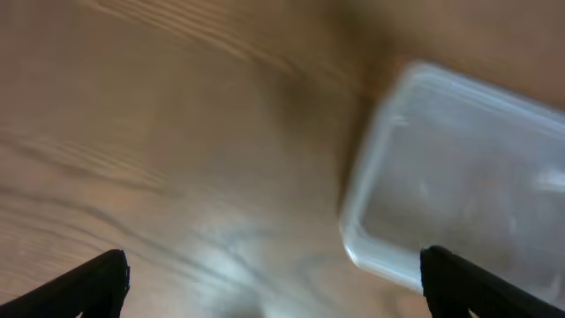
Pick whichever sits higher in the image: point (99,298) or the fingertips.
the fingertips
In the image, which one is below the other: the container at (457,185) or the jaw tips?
the jaw tips
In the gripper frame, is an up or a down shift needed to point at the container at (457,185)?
down
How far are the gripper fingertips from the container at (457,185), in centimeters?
33.2 cm
